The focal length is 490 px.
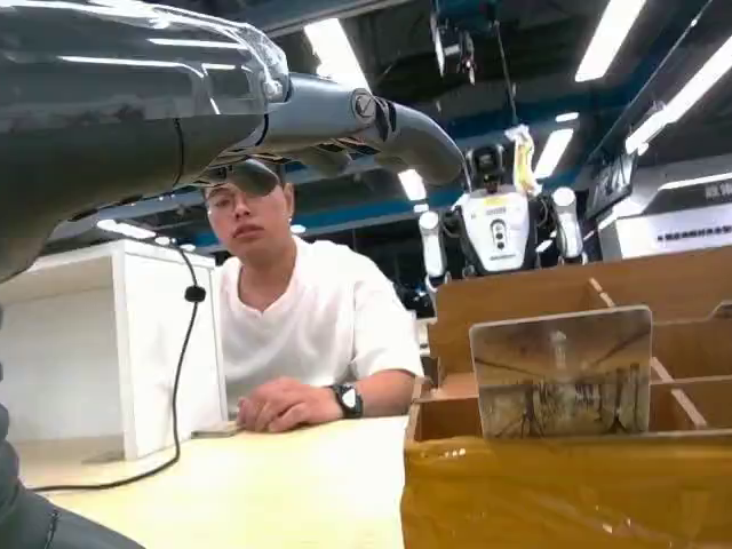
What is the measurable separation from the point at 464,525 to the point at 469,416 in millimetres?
42

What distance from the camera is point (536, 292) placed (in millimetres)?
301

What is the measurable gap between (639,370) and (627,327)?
0.015 meters

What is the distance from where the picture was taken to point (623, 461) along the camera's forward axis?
149 mm

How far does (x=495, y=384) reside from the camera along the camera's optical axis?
6.37 inches

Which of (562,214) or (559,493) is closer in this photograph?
(559,493)

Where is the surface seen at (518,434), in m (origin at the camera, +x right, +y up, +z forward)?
(0.051, -0.053, 0.167)

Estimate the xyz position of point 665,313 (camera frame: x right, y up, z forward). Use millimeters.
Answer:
(165, -22, 280)

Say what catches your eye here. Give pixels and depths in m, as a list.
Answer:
- box (621,480): 0.148 m
- card (561,372): 0.156 m

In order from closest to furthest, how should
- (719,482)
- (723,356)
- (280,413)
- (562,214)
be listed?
(719,482) < (723,356) < (280,413) < (562,214)

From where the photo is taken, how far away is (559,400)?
16.0cm

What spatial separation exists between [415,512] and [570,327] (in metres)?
0.079

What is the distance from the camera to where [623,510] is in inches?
5.81

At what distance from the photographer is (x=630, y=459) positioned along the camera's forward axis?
148 mm

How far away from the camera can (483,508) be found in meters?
0.159

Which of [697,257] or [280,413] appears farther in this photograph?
[280,413]

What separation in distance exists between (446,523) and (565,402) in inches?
2.18

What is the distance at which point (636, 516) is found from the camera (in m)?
0.147
